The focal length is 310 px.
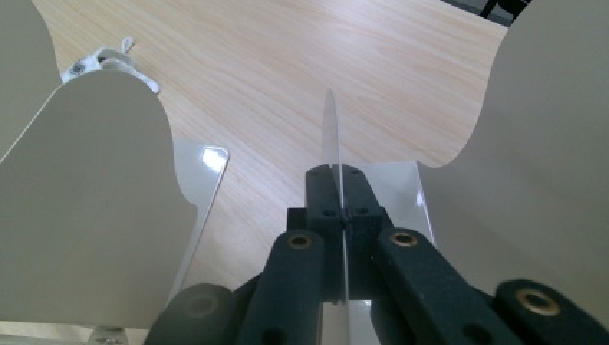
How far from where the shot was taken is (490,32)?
0.331 metres

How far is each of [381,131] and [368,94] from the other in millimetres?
44

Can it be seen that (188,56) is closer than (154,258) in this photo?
No

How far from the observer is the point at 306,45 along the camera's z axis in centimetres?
33.1

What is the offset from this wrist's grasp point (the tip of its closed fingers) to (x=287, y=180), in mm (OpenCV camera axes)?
(-22, 0, 144)

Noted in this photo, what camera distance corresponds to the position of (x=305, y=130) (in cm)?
27.9

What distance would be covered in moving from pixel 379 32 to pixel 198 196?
253 millimetres

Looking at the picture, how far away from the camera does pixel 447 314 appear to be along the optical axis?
51 millimetres

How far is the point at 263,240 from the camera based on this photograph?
0.766 feet

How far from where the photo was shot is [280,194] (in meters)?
0.250

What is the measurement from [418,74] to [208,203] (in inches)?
9.11

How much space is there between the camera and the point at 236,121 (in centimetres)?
28.6

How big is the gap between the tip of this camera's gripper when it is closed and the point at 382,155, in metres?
0.164

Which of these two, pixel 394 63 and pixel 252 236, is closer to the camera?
pixel 252 236

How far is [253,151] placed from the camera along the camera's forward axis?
0.270 metres

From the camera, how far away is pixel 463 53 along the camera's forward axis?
317 millimetres

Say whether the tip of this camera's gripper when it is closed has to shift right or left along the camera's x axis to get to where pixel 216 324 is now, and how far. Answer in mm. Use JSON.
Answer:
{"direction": "left", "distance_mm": 23}

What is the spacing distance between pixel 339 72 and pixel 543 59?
0.218 metres

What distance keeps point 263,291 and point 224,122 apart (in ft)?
0.806

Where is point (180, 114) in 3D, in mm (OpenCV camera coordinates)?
(-115, -54, 291)

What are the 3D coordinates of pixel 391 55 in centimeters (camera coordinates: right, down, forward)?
(9.0, -12.0, 32.0)

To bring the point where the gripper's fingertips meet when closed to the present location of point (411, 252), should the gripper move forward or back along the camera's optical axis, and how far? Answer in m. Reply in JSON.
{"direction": "back", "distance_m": 0.045}

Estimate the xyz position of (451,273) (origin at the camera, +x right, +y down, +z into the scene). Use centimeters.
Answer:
(2.9, 2.0, 6.0)

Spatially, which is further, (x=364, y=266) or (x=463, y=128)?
(x=463, y=128)

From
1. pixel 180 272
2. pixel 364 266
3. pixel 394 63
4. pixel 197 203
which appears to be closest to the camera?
pixel 364 266

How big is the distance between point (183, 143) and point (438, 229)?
22.1cm

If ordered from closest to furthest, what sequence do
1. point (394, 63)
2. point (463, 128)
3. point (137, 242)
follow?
point (137, 242)
point (463, 128)
point (394, 63)
